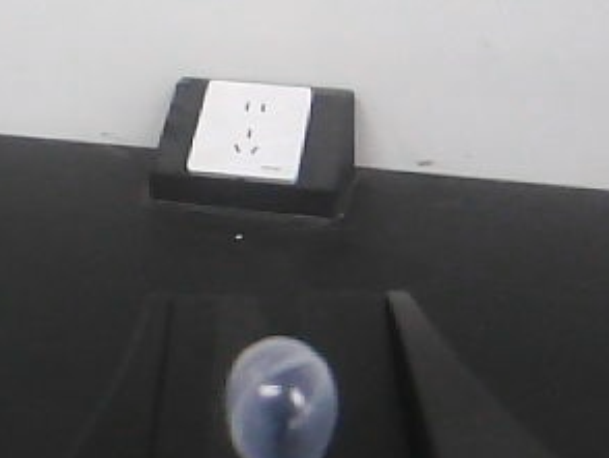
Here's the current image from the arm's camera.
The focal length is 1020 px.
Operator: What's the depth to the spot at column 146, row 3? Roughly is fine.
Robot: 811 millimetres
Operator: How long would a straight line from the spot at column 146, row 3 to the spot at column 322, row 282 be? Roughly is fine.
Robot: 285 millimetres
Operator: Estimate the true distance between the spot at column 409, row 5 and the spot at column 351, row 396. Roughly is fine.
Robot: 697 millimetres
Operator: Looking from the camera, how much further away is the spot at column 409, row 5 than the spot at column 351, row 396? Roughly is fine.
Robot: 668 millimetres
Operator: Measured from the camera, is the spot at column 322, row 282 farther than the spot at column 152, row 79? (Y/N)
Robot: N
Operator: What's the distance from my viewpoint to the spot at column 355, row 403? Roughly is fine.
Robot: 103 millimetres
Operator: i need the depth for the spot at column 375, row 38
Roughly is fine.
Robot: 790 millimetres
